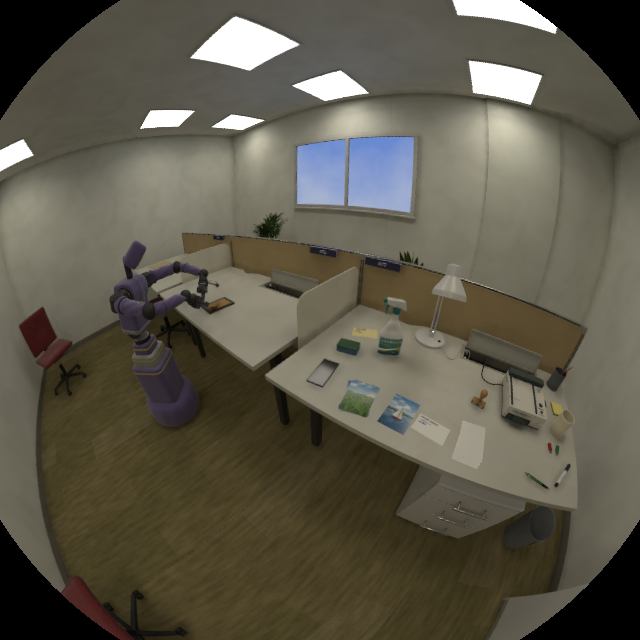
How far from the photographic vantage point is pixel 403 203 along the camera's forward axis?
2.030 m

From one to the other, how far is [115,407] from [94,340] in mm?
1719

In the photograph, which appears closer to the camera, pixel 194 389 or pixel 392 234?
pixel 194 389

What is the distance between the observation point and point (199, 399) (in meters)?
1.571

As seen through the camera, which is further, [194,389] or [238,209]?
[238,209]

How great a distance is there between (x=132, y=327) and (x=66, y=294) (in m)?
2.478

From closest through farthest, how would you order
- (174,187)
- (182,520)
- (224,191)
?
(182,520) < (174,187) < (224,191)

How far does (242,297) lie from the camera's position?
1.488 m

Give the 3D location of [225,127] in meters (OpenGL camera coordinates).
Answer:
(-1.440, 2.933, -2.369)

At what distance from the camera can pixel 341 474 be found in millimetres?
1144

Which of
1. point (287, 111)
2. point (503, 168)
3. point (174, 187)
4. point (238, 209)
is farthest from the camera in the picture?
point (238, 209)

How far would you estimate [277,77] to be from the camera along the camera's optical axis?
121.4 centimetres

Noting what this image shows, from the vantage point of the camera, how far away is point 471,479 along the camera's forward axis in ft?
1.472

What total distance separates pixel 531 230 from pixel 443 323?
1495mm

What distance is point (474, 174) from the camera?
1463 mm

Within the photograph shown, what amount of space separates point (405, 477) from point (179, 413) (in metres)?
1.567

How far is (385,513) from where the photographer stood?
0.902 metres

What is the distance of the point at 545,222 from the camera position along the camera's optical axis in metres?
1.186

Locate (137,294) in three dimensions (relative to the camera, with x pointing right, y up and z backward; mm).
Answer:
(-1009, 141, -968)

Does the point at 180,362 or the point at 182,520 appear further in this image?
the point at 180,362

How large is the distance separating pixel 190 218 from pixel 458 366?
3922 mm

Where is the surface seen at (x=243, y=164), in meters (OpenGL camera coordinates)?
(-1.291, 2.623, -3.062)

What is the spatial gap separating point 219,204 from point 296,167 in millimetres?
1643
